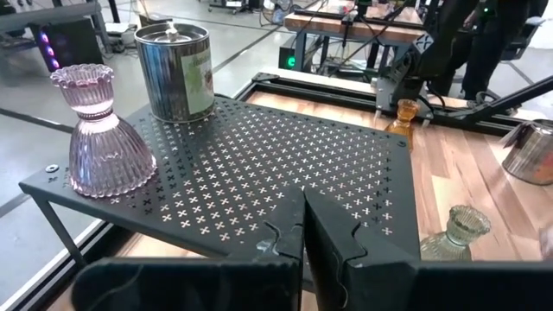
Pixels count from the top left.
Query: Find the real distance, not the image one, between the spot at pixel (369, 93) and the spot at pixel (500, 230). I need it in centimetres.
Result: It comes to 41.3 cm.
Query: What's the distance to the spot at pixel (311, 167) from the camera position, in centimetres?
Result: Roughly 26.5 cm from the viewpoint.
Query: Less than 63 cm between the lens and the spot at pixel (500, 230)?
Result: yes
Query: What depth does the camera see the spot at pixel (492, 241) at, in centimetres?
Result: The spot at pixel (492, 241) sits about 37.4 cm away.
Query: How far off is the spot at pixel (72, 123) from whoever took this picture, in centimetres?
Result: Roughly 195.4 cm.
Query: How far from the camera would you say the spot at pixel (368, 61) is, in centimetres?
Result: The camera is 243.6 cm from the spot at pixel (368, 61).
